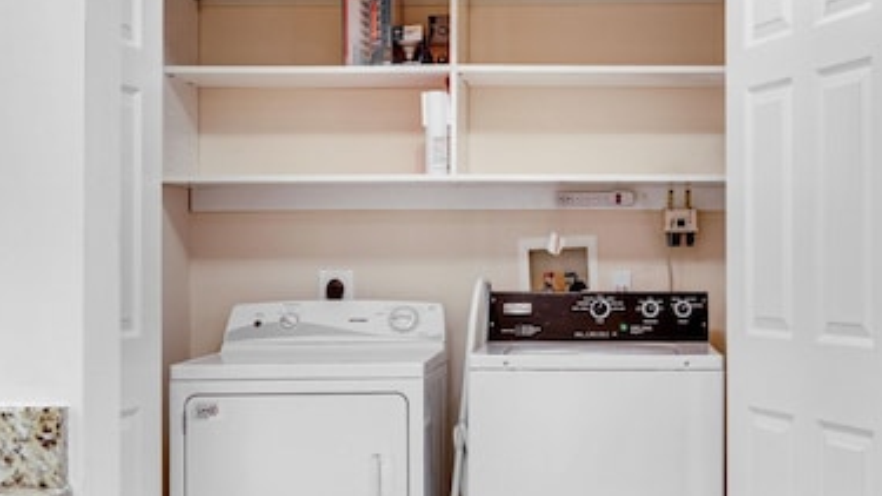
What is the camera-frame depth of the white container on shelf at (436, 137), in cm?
328.3
